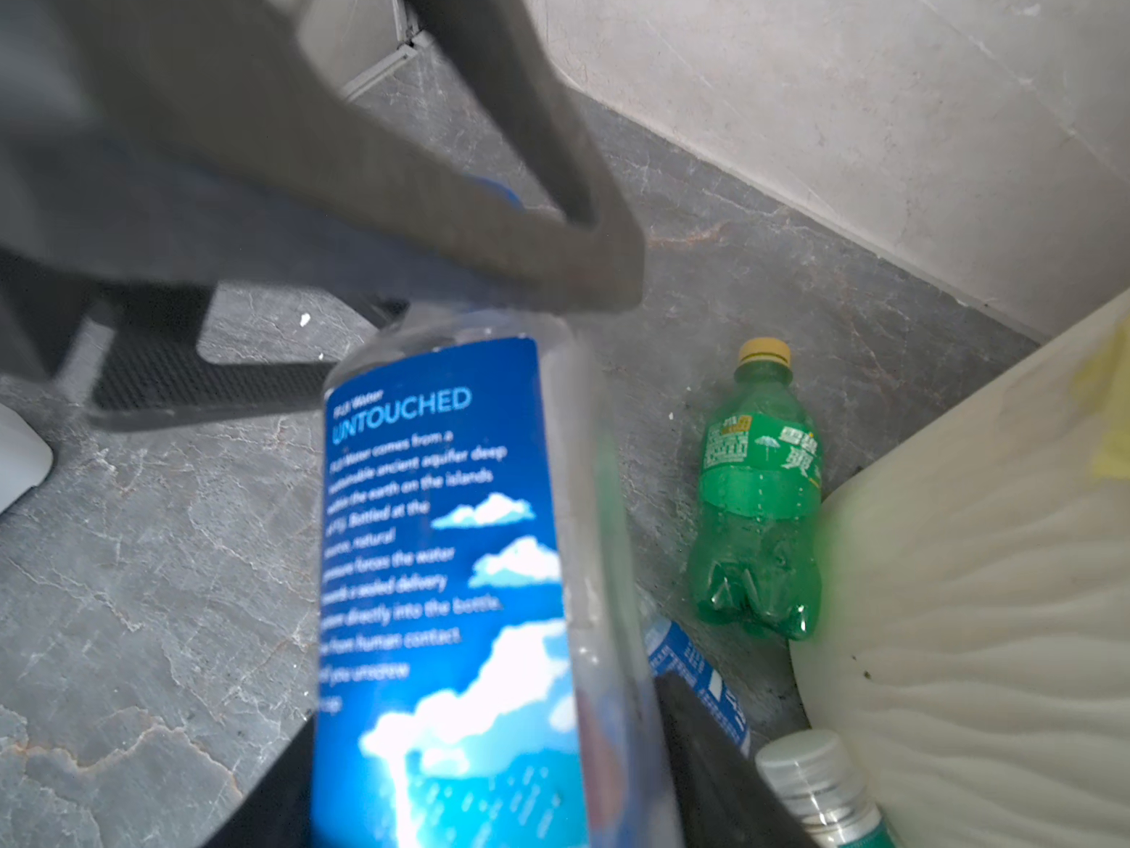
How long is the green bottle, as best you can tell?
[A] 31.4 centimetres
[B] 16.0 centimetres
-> [B]
